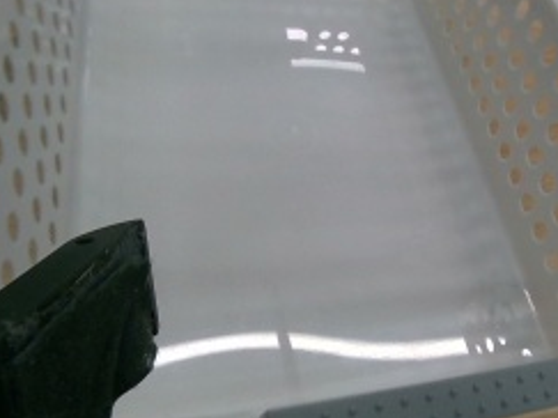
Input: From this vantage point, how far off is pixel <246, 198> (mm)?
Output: 226
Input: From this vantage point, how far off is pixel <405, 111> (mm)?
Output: 265
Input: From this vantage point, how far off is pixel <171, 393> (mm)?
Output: 181
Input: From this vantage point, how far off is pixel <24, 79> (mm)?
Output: 179
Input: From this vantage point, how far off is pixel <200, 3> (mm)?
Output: 290
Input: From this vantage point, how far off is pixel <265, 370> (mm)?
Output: 187
